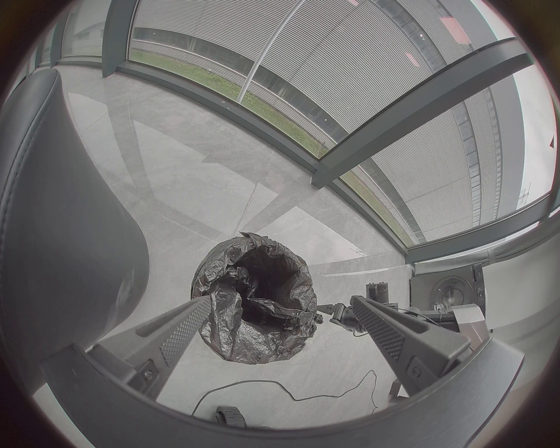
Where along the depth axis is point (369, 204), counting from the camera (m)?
1.025m

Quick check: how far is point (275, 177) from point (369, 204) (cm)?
77.4cm

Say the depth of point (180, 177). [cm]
45.1cm

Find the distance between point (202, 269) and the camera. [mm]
211mm

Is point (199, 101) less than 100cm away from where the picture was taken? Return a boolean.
True

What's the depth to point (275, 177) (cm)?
68.5cm

